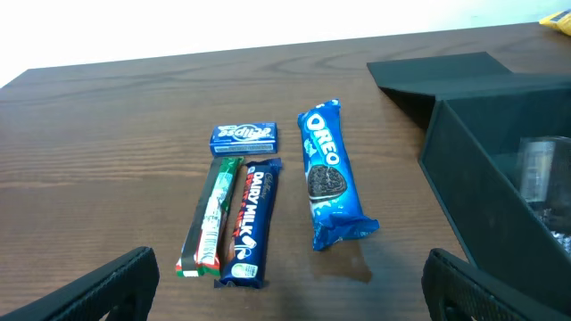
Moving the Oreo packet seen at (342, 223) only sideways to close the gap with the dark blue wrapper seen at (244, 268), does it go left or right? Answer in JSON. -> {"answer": "left"}
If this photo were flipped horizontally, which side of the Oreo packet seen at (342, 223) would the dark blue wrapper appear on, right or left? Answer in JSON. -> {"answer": "right"}
